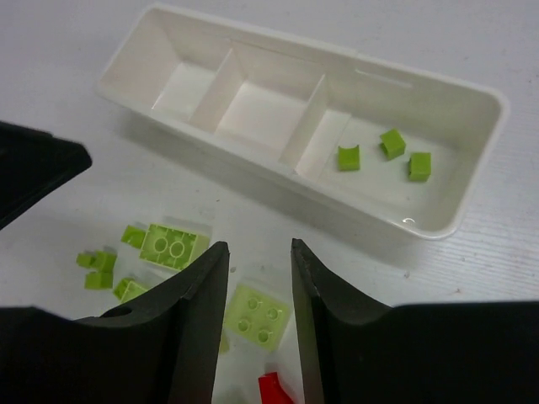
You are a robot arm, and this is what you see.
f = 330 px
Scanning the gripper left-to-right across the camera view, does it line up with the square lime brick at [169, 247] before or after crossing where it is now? before
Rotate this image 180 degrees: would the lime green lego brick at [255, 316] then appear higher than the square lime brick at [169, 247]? yes
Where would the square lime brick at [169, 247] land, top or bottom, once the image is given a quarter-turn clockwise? top
